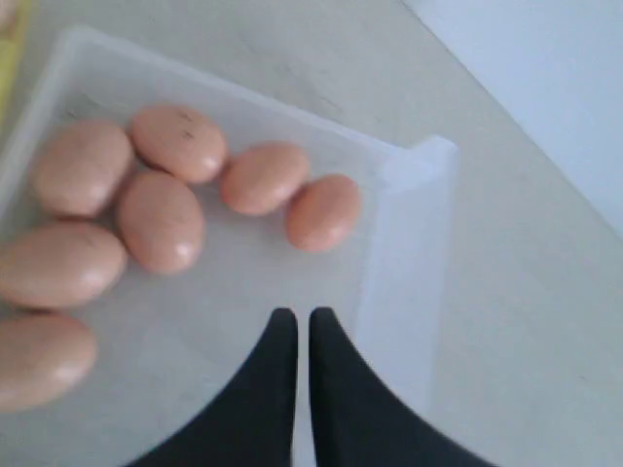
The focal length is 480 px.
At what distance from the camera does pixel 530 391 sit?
408 mm

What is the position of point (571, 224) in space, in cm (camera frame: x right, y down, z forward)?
(26.3, 1.1, 48.7)

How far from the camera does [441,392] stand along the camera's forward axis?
1.189ft

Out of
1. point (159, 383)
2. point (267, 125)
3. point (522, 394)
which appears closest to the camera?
point (159, 383)

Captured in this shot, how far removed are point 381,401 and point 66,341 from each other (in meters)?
0.192

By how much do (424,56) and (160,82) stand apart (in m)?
0.243

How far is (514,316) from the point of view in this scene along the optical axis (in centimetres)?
41.8

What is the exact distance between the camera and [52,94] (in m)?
0.277

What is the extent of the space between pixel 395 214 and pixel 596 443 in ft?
0.938

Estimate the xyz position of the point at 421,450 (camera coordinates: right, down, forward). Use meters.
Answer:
(0.014, 0.031, 0.062)

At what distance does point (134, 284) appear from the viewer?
27.5 cm

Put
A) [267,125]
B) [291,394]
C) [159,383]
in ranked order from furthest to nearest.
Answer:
1. [267,125]
2. [159,383]
3. [291,394]

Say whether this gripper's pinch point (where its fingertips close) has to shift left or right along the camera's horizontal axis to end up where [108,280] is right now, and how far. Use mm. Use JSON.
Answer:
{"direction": "left", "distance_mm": 97}

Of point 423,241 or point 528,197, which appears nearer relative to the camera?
point 423,241

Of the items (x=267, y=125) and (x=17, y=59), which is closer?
(x=17, y=59)

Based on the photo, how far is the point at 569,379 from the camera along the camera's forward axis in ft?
1.429

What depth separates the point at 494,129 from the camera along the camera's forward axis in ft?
1.508

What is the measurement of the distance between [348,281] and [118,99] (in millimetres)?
194

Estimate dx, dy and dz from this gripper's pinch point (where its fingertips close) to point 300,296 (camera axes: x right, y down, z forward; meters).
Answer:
(-0.006, 0.024, 0.205)

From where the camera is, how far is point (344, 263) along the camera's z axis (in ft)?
1.140

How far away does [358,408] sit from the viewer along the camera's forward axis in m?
0.074

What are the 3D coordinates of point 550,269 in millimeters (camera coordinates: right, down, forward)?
(226, 52, 455)

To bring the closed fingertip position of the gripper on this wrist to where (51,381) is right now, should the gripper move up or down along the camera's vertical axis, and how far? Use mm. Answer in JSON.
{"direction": "down", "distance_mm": 41}

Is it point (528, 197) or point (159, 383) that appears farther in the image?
point (528, 197)

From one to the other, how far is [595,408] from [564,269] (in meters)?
0.128

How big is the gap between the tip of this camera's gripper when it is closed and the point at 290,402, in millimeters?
44

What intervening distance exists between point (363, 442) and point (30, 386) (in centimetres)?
19.2
